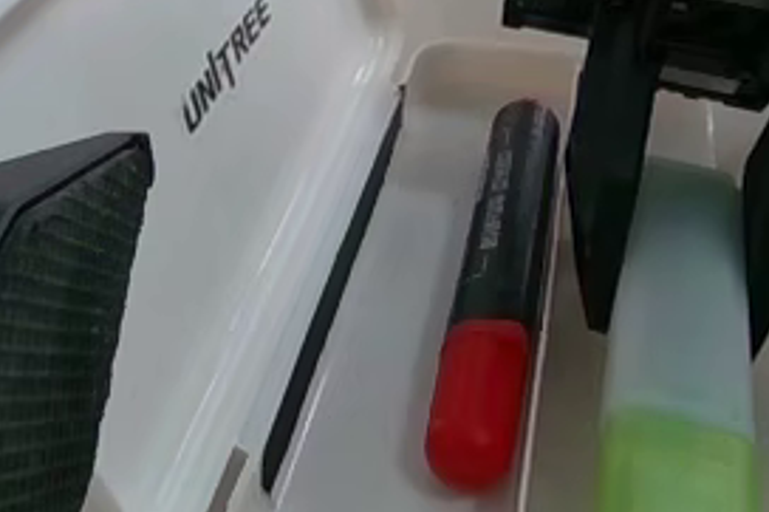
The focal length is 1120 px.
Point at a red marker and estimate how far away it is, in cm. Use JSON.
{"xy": [487, 352], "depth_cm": 21.7}
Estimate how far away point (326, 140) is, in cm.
28.9
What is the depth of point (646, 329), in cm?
21.0
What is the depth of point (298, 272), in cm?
24.8
